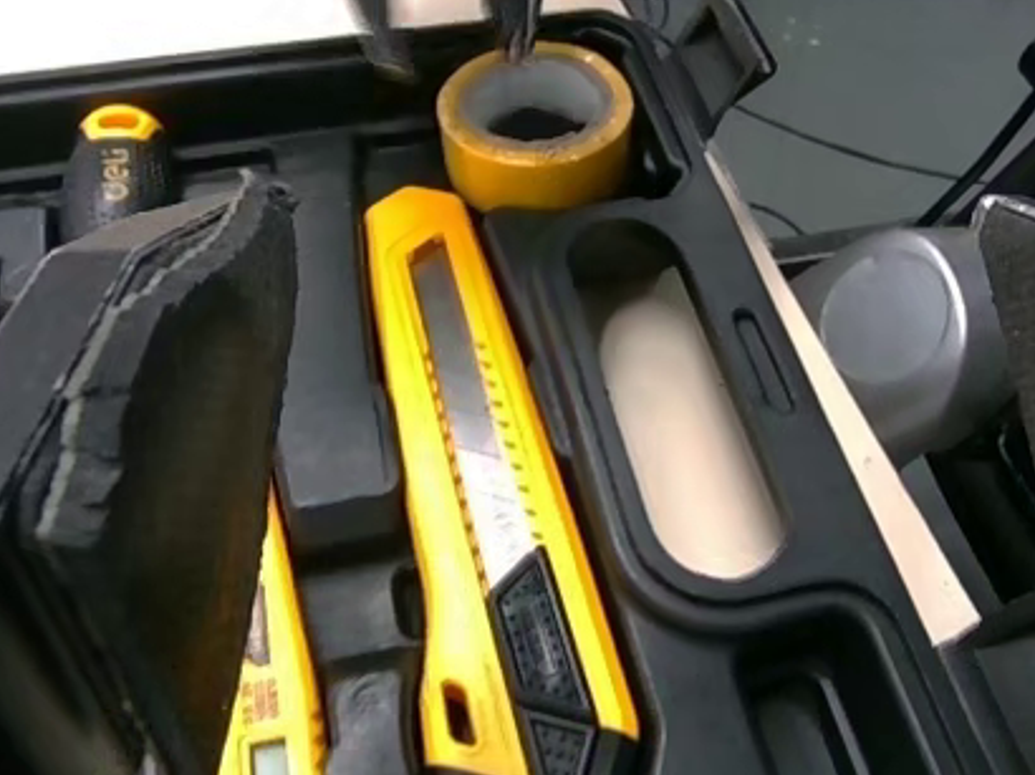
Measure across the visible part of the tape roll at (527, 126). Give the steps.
Physical span ≈ 4.6 cm
Opposite edges: (443, 129), (630, 123)
Apparent span = √((630 − 443)² + (129 − 123)²) = 187 px
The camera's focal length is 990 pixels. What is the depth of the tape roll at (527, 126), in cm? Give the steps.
Depth = focal length × physical span / apparent span = 990 × 4.6 / 187 = 24.4 cm
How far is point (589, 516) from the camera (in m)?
0.198
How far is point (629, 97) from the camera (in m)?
0.252
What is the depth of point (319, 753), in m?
0.169
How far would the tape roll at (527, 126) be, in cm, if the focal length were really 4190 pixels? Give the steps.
Depth = focal length × physical span / apparent span = 4190 × 4.6 / 187 = 103.1 cm
